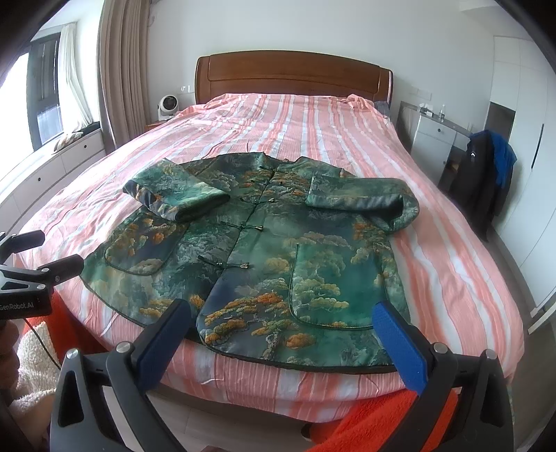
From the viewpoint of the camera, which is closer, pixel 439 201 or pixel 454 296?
pixel 454 296

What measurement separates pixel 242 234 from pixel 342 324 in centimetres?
22.4

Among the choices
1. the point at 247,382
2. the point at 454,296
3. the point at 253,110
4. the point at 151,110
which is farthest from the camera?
the point at 151,110

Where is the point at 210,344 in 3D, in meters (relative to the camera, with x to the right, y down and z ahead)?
(-0.081, 0.125, 0.220)

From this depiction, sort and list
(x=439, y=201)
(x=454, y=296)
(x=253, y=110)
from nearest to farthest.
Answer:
(x=454, y=296) < (x=439, y=201) < (x=253, y=110)

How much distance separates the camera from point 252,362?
216mm

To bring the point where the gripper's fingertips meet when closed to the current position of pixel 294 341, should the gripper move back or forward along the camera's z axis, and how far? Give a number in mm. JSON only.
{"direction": "forward", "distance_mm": 104}

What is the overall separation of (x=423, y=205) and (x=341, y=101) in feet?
5.554

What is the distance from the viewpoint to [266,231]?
1.243ft

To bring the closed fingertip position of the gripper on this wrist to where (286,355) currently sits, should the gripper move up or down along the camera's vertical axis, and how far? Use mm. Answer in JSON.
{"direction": "down", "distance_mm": 98}

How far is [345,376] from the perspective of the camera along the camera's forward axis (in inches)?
8.93

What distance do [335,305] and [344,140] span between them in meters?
0.990

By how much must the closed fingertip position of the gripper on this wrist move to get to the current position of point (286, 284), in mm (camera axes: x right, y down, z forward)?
(9, 29, 165)

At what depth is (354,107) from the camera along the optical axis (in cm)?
166.8

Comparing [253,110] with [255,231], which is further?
[253,110]

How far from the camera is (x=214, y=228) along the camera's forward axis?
1.245 ft

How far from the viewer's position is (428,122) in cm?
144.5

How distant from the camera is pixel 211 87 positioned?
1744 millimetres

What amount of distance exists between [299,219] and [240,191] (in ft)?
0.569

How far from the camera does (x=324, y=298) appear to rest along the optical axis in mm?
279

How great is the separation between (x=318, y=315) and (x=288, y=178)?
0.392m

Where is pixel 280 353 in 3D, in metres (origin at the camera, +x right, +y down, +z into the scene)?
(0.002, 0.132, 0.221)

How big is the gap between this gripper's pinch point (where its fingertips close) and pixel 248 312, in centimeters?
14.7

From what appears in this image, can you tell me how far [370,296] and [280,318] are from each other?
0.441ft

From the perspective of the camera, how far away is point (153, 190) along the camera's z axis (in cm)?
42.8

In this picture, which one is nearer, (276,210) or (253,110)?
(276,210)

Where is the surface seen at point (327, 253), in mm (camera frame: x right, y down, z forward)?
(77, 25, 337)
